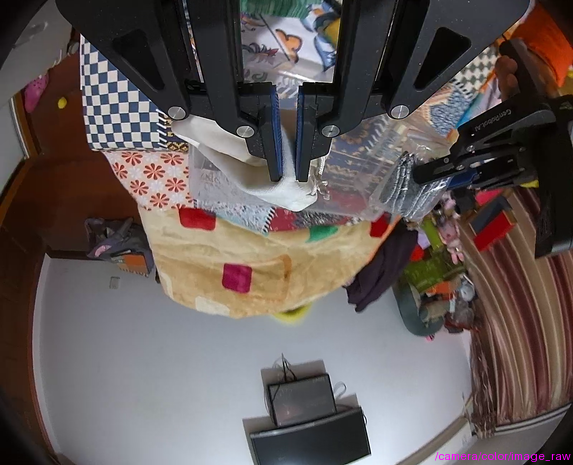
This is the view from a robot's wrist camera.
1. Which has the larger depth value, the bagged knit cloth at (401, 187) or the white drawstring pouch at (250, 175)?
bagged knit cloth
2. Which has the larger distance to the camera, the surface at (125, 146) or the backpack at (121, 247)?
backpack at (121, 247)
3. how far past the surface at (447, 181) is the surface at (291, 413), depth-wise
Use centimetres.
79.5
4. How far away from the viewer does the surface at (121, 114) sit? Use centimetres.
18.5
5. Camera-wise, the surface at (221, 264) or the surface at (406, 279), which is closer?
surface at (221, 264)
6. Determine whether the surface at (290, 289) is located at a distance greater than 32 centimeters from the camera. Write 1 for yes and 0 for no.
1
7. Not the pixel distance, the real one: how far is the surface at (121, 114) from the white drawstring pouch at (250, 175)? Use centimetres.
22.4
